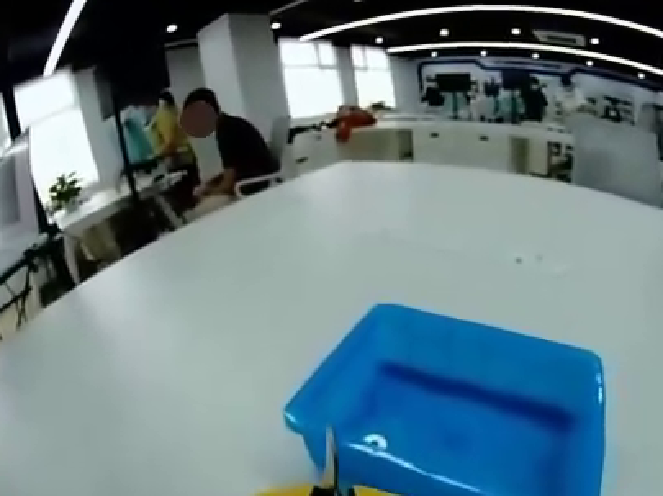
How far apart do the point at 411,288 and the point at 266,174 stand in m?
1.78

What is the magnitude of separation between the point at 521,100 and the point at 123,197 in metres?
5.12

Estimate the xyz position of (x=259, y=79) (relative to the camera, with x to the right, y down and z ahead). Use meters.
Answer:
(-0.856, -2.114, 3.848)

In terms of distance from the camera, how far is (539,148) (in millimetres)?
3390

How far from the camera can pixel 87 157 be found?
11.100 feet

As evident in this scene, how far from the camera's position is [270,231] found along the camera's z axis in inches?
23.84

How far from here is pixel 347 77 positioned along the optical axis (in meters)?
5.86

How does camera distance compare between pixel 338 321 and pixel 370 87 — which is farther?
pixel 370 87

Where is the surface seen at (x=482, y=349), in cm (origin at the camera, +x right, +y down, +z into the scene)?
(10.3, 6.5, 21.1)

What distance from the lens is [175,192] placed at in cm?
218.7

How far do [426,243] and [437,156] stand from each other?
234.4 centimetres

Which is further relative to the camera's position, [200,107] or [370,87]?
[370,87]

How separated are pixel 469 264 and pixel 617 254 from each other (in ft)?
0.85

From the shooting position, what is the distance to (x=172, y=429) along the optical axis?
0.727ft

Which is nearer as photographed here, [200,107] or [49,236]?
[49,236]

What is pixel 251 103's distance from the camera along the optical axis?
3.85m

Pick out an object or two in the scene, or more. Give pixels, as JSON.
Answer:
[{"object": "tweezers", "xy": [328, 465]}]

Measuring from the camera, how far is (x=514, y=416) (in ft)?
0.62
